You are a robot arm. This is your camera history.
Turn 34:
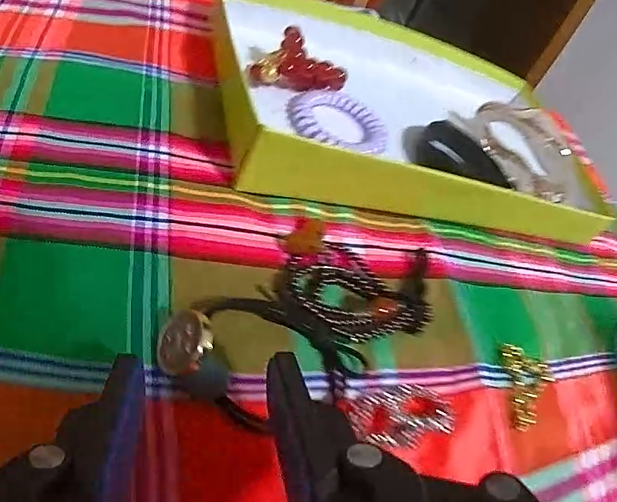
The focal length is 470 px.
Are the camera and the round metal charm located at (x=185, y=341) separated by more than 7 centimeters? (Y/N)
Y
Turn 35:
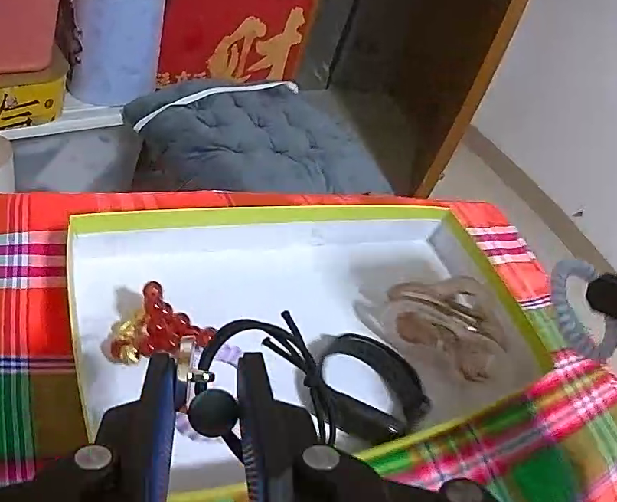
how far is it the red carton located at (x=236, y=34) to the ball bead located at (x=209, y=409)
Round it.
approx 106 centimeters
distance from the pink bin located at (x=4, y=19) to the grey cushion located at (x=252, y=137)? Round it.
Around 48 centimeters.
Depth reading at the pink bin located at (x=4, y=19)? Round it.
The depth is 58 centimeters.
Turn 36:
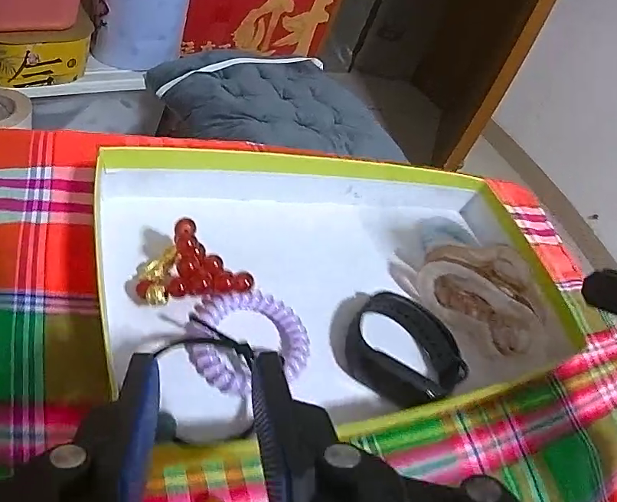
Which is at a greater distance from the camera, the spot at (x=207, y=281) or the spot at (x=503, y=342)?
The spot at (x=503, y=342) is further away.
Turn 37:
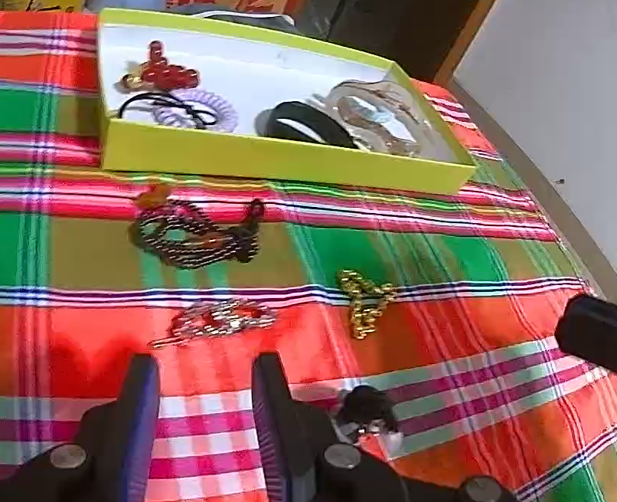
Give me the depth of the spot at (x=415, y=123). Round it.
34 centimeters.
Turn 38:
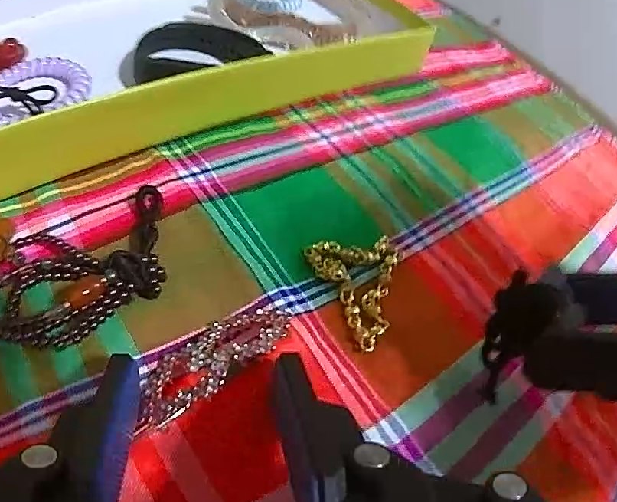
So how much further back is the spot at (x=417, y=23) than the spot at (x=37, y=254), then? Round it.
The spot at (x=417, y=23) is farther by 12 centimeters.
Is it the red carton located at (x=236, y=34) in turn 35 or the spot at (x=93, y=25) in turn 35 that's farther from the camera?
The red carton located at (x=236, y=34) in turn 35 is deeper.
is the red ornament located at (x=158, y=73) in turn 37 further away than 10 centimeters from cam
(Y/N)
Y
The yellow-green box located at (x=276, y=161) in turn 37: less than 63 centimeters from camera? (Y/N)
Y
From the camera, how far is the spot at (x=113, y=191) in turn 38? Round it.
Depth: 16 centimeters.
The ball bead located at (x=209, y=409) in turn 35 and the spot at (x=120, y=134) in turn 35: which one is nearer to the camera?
the ball bead located at (x=209, y=409) in turn 35
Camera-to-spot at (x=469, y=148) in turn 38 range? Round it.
23 centimeters.
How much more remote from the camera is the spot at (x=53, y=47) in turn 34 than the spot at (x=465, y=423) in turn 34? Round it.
Roughly 3 centimeters farther from the camera.
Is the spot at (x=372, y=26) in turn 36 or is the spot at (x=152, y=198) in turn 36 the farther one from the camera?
Probably the spot at (x=372, y=26) in turn 36.
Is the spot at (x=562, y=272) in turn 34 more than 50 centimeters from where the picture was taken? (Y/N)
N
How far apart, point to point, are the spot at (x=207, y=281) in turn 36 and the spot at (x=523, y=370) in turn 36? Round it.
Looks like 20 centimeters.
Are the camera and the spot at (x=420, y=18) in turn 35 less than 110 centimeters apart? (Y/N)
N
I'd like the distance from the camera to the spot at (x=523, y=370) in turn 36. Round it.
26 centimeters or so.
